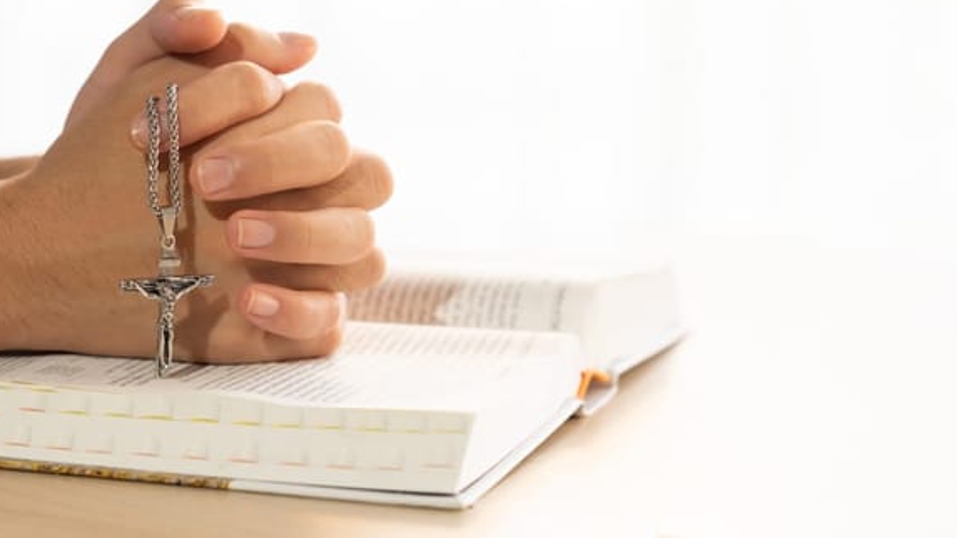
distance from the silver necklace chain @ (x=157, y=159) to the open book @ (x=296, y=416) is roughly 12 centimeters
